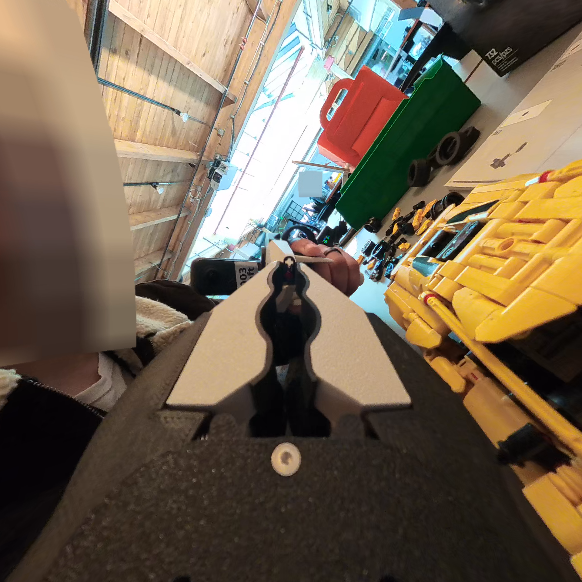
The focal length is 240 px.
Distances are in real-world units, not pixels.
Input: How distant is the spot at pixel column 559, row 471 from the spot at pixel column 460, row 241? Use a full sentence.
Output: The real-world distance between the spot at pixel column 460, row 241 and the spot at pixel column 559, row 471 is approximately 9.5 centimetres.
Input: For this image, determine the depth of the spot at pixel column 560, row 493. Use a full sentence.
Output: In this image, the depth of the spot at pixel column 560, row 493 is roughly 6.3 centimetres.
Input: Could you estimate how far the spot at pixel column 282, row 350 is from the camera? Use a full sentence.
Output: The z-distance from the camera to the spot at pixel column 282, row 350 is 41.3 centimetres.
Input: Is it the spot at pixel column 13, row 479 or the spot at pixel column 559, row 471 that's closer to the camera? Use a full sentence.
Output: Of the spot at pixel column 13, row 479 and the spot at pixel column 559, row 471, the lower depth value goes to the spot at pixel column 559, row 471.
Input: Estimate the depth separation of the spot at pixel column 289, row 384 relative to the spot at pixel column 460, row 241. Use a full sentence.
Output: Along the depth axis, the spot at pixel column 289, row 384 lies beyond the spot at pixel column 460, row 241 by 23.8 centimetres.
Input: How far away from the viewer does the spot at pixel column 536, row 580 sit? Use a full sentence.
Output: The camera depth at the spot at pixel column 536, row 580 is 3.8 centimetres.
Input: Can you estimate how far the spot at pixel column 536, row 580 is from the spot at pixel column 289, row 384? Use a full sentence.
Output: Taking depth into account, the spot at pixel column 289, row 384 and the spot at pixel column 536, row 580 are 33.9 centimetres apart.
